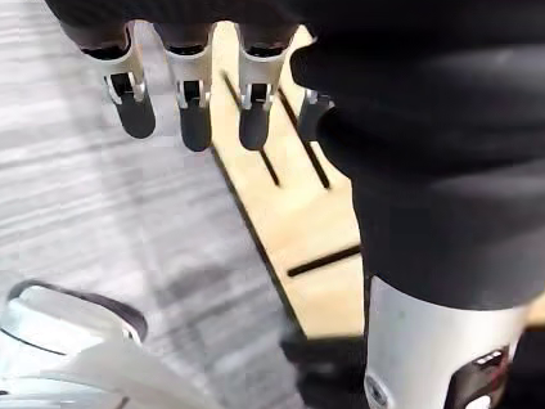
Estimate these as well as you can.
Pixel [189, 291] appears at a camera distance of six hundred thirty-nine millimetres.
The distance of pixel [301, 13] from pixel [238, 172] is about six hundred twenty-two millimetres.
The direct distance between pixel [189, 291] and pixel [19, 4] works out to five hundred seventy-three millimetres.
